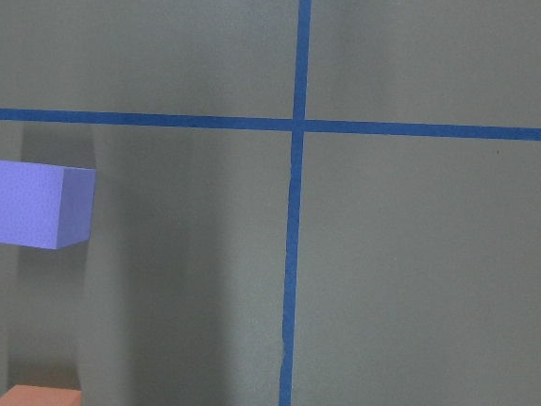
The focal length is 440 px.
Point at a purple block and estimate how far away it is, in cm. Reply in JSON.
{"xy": [36, 203], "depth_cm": 32.0}
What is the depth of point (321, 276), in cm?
36.8
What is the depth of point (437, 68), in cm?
36.0
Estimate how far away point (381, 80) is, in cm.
36.3
